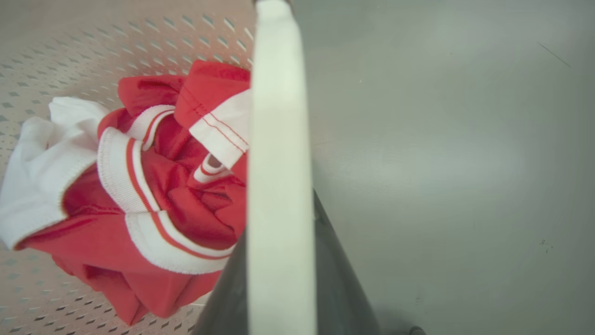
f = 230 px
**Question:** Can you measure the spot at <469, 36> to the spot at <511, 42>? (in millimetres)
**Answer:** 50

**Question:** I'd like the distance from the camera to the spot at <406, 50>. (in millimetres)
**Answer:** 260

